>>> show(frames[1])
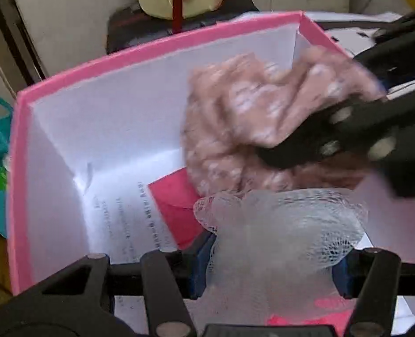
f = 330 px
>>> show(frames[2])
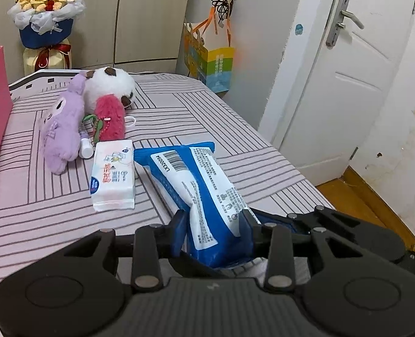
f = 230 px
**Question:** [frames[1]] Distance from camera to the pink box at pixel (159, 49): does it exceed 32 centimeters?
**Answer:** no

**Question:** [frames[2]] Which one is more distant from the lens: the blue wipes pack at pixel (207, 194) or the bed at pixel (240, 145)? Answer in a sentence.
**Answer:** Looking at the blue wipes pack at pixel (207, 194) and the bed at pixel (240, 145), the one further back is the bed.

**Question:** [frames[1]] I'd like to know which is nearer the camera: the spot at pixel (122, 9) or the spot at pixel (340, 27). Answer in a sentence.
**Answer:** Looking at the spot at pixel (122, 9) and the spot at pixel (340, 27), the camera sits closer to the spot at pixel (340, 27).

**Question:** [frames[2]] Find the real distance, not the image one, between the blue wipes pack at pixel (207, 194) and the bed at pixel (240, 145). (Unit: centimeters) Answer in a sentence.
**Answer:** Taking depth into account, the blue wipes pack at pixel (207, 194) and the bed at pixel (240, 145) are 17.1 centimeters apart.

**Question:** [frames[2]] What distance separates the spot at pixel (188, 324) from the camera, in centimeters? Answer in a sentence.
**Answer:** Relative to the camera, the spot at pixel (188, 324) sits at a depth of 4.4 centimeters.

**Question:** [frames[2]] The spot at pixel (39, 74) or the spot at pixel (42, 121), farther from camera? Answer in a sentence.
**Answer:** For the spot at pixel (39, 74) versus the spot at pixel (42, 121), the deeper object is the spot at pixel (39, 74).

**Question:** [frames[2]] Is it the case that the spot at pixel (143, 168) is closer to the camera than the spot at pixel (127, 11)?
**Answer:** yes

